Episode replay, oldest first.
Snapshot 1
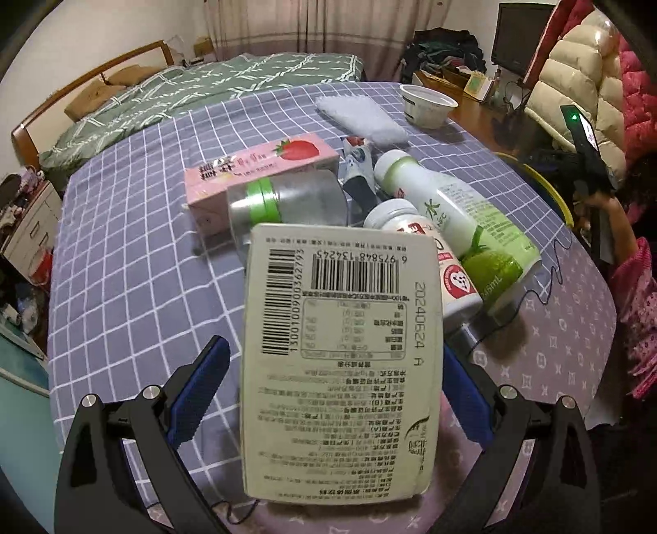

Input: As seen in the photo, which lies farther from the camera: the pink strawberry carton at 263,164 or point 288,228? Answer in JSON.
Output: {"value": "pink strawberry carton at 263,164"}
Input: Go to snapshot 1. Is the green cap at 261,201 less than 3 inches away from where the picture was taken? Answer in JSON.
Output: {"value": false}
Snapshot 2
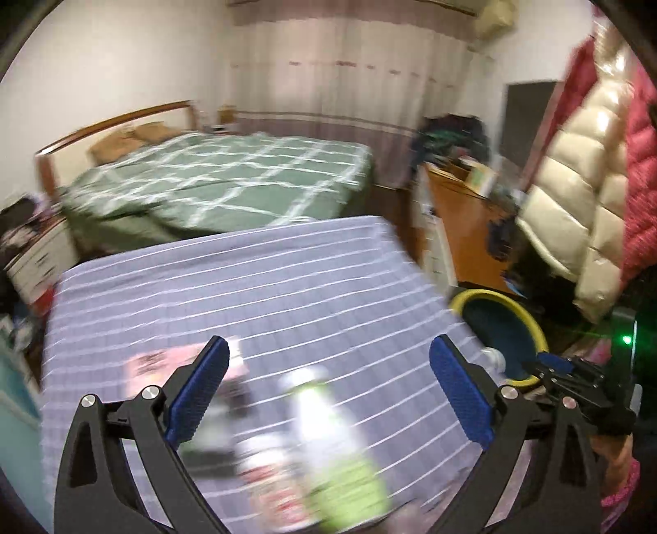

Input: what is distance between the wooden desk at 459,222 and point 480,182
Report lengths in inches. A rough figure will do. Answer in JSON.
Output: {"value_in": 27}
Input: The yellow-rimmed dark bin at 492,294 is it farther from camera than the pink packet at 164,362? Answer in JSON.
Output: {"value": true}
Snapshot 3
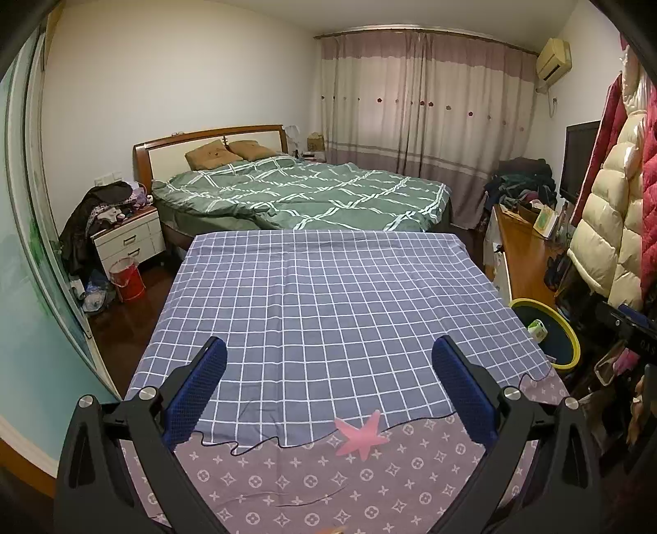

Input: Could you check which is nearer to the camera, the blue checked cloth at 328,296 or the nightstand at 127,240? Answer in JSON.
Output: {"value": "blue checked cloth"}
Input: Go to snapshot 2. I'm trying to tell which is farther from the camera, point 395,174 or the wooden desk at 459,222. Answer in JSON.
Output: {"value": "point 395,174"}
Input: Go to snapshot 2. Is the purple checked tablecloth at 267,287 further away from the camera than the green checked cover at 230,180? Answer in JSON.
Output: {"value": false}
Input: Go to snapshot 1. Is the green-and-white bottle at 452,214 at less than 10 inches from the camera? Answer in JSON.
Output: {"value": true}
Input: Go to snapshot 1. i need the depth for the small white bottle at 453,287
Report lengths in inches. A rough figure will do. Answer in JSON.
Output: {"value_in": 4}
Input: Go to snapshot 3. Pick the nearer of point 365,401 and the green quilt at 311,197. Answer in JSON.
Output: {"value": "point 365,401"}
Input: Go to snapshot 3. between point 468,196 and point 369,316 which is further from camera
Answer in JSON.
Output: {"value": "point 468,196"}
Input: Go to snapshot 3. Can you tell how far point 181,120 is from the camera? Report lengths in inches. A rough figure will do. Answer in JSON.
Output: {"value_in": 71}
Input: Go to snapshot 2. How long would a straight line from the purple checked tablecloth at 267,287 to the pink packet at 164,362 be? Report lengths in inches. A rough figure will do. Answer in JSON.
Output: {"value_in": 7}
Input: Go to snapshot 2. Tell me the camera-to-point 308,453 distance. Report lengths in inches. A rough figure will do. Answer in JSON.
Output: {"value_in": 6}
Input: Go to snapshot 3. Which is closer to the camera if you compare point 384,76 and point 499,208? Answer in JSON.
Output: {"value": "point 499,208"}
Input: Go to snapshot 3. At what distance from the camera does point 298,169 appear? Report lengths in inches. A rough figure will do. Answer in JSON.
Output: {"value_in": 91}
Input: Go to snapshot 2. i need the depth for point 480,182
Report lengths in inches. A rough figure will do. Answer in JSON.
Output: {"value_in": 56}
